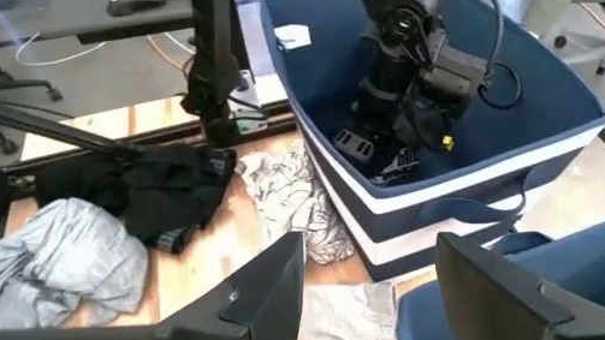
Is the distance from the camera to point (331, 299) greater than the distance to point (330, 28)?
Nope
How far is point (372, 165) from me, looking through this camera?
19.9 in
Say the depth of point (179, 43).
99.3 in
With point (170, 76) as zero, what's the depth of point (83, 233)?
-68.8 in
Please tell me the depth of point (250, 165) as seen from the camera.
26.1 in
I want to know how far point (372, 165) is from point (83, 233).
15.9 in
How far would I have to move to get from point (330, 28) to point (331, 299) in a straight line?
16.2 in
